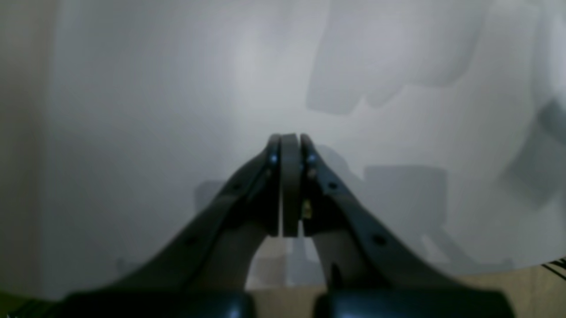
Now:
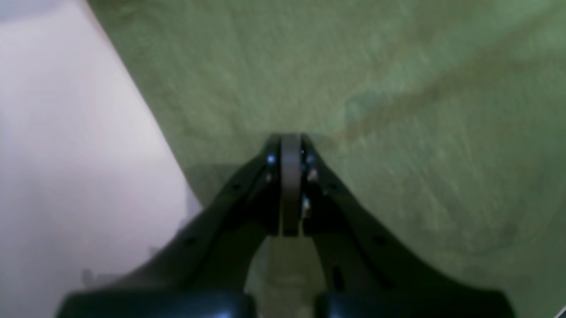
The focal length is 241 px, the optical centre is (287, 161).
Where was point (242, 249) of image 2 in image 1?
on the gripper
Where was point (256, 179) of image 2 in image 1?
on the gripper
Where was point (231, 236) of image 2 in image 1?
on the gripper
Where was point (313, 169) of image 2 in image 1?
on the gripper
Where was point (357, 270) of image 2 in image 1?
on the gripper
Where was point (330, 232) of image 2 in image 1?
on the gripper
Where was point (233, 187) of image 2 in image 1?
on the gripper
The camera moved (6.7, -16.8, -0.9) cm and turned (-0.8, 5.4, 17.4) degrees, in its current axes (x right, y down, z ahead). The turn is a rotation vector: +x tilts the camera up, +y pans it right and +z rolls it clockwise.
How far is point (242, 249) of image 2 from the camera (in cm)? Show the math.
Match in image 1: it moves with the camera, so can't triangulate
Estimated depth ≈ 8.1 cm
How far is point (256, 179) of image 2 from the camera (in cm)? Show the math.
Match in image 1: it moves with the camera, so can't triangulate
Estimated depth ≈ 8.9 cm
